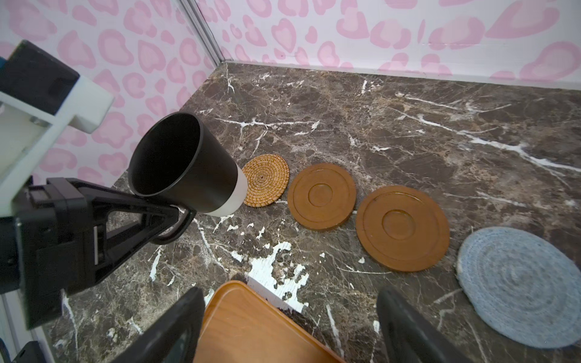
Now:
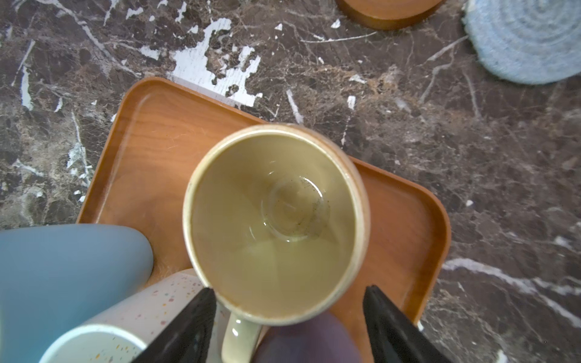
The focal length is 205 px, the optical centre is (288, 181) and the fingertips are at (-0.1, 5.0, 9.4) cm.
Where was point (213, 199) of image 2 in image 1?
out of view
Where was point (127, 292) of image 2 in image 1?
out of view
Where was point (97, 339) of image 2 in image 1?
out of view
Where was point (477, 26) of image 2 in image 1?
[467, 286]
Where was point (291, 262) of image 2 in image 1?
out of view
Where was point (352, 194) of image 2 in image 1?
out of view
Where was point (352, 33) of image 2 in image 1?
[373, 269]
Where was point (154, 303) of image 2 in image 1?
out of view
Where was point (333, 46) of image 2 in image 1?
[360, 276]
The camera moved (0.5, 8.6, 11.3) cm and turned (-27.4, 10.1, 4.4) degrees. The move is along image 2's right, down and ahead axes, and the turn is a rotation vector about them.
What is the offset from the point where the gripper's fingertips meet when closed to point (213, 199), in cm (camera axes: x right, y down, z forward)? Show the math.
In image 1: out of view, so can't triangulate
Depth ≈ 11.1 cm
Right of the camera = (x - centre x) · depth / focal length = (213 - 288) · 11.1 / 205 = -4.1 cm
Down from the camera = (y - centre y) · depth / focal length = (199 - 181) · 11.1 / 205 = 1.0 cm
Offset = (right, down, depth) - fingertips = (-4.1, 1.0, 11.1) - (-0.1, 5.0, 9.4) = (-4.0, -4.0, 1.7) cm
Would the fingertips close on that exact spot? no
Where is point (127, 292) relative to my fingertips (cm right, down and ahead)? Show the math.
In image 1: out of view, so can't triangulate
Depth ≈ 16.7 cm
Right of the camera ≈ -13.2 cm
Down from the camera ≈ 8.5 cm
Offset = (right, down, depth) - fingertips = (-13.2, 8.5, 16.7) - (-0.1, 5.0, 9.4) = (-13.1, 3.5, 7.3) cm
Would the fingertips close on that exact spot? no
